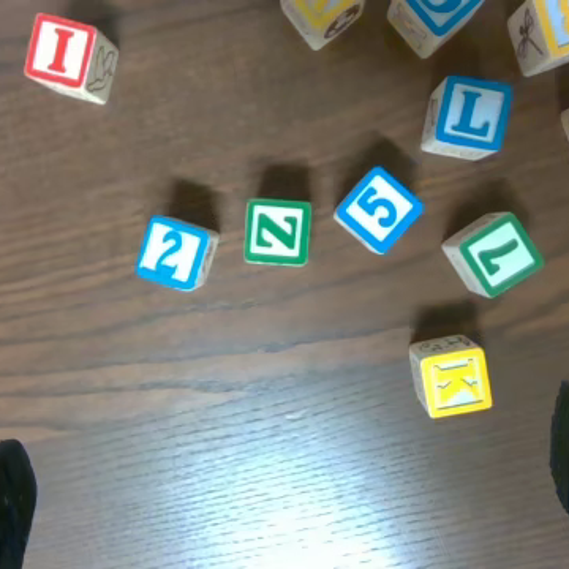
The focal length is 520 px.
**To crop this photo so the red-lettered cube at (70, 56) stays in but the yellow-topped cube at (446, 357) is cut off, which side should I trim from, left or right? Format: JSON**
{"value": "right"}

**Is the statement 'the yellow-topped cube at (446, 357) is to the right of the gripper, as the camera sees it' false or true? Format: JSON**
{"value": "true"}

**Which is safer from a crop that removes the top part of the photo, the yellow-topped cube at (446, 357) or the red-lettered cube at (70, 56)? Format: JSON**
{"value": "the yellow-topped cube"}

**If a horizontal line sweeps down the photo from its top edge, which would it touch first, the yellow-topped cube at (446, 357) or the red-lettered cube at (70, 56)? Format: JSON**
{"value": "the red-lettered cube"}

